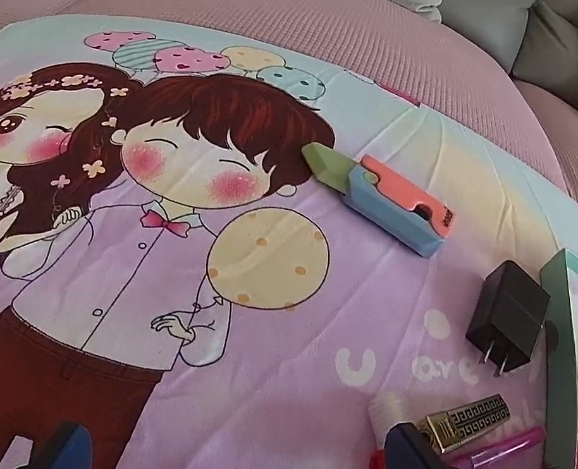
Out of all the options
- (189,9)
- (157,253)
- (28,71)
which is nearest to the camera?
(157,253)

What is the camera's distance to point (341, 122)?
29.2 centimetres

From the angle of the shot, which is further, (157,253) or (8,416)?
(157,253)

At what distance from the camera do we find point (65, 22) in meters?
0.342

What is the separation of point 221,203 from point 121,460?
0.141 metres

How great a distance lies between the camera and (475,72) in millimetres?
545

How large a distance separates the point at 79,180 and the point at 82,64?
14.1 centimetres

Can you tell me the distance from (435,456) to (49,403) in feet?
0.466

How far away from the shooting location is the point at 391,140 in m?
0.296

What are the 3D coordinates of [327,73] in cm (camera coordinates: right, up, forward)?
(4.0, 15.6, 35.2)

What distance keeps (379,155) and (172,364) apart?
206 millimetres

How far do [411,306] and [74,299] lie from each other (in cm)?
17.3

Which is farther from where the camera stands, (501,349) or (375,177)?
(375,177)

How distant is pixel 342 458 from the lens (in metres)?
0.143

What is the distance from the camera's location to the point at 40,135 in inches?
8.29

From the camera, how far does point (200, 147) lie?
23.4cm

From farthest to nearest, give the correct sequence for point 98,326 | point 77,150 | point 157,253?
point 77,150 → point 157,253 → point 98,326

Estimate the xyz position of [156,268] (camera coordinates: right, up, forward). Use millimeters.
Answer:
(-63, -15, 179)

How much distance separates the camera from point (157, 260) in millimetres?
182

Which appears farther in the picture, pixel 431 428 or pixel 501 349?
pixel 501 349

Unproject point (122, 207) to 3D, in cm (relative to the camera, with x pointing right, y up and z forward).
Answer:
(-8.8, 1.7, 19.6)

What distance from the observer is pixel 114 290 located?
0.165m

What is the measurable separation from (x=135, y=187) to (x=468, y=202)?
23.5cm
